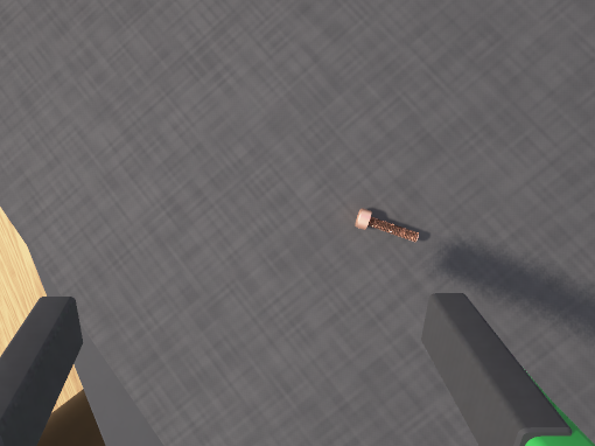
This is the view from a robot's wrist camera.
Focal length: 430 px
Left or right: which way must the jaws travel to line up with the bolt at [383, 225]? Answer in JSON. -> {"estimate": "right"}
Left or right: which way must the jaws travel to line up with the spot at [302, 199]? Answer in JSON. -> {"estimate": "right"}
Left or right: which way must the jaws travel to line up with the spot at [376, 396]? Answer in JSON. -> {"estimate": "right"}
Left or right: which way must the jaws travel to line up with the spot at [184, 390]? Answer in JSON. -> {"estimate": "left"}
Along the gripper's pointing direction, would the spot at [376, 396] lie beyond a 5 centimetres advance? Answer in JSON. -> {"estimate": true}
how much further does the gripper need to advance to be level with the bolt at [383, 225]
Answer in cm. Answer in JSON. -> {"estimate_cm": 9.6}
